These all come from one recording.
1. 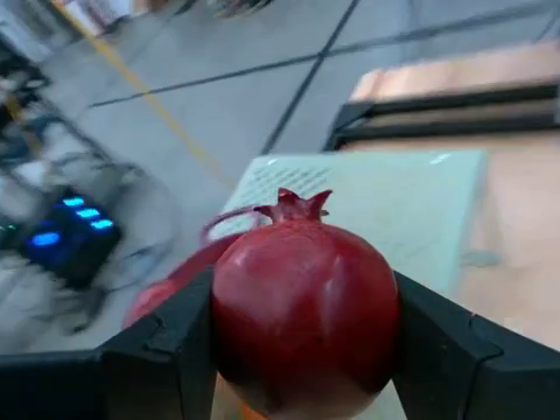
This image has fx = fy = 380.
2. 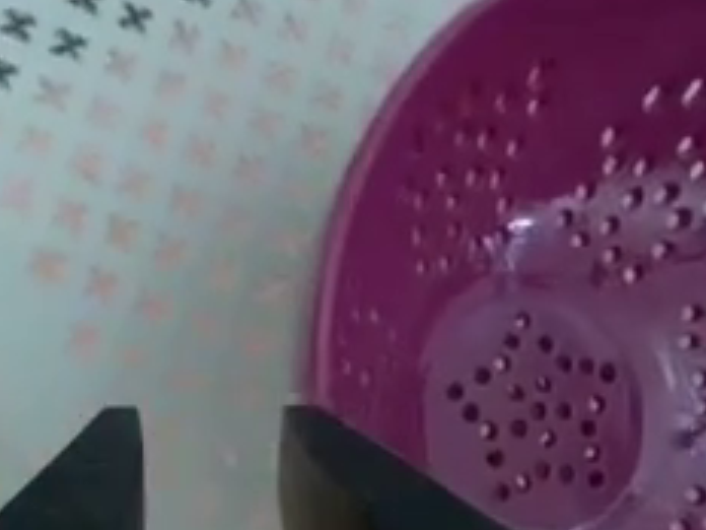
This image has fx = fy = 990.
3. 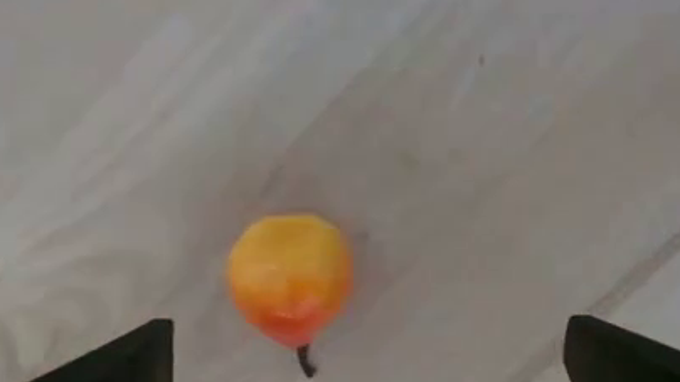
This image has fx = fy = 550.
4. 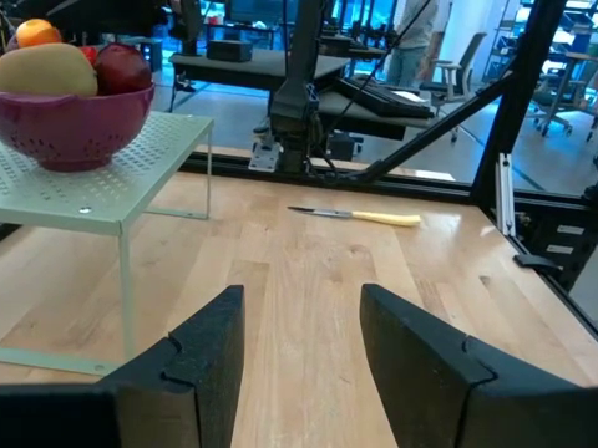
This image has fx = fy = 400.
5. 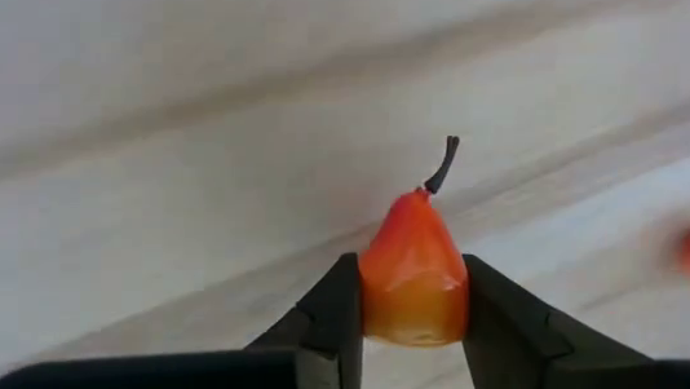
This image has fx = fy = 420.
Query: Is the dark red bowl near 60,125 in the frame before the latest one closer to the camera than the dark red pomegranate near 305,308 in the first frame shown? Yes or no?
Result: No.
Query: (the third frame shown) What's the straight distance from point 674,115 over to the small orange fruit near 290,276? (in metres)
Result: Around 0.11 m.
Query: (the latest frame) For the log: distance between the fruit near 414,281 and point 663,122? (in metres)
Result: Around 0.12 m.
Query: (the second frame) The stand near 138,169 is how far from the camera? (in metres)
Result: Around 0.19 m.
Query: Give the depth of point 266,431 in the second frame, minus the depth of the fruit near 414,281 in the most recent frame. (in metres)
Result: 0.11 m.
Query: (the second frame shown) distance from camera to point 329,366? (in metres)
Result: Around 0.14 m.
